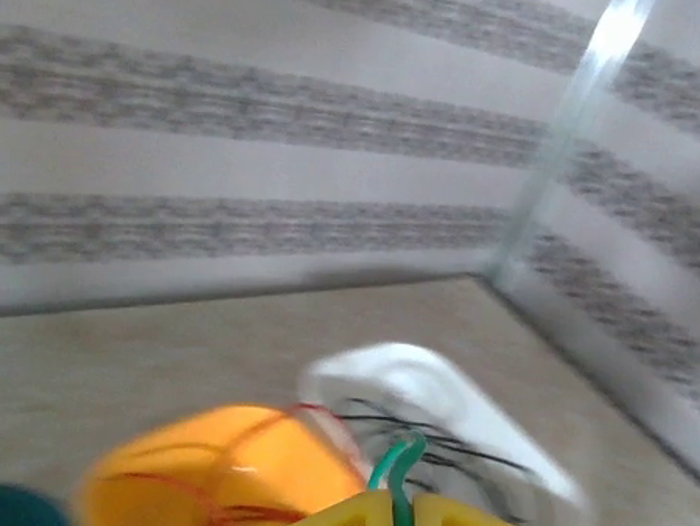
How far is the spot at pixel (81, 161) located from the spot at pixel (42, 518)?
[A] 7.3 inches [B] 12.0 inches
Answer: [B] 12.0 inches
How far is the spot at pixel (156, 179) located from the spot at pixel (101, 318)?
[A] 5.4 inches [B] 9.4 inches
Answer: [A] 5.4 inches
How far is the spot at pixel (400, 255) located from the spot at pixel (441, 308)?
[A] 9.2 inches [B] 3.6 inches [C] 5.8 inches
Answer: [B] 3.6 inches
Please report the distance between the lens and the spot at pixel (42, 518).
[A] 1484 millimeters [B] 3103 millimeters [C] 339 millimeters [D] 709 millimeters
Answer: [C] 339 millimeters
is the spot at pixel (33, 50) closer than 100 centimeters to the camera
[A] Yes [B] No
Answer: [A] Yes
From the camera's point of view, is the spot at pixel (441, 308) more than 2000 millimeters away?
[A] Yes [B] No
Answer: [B] No
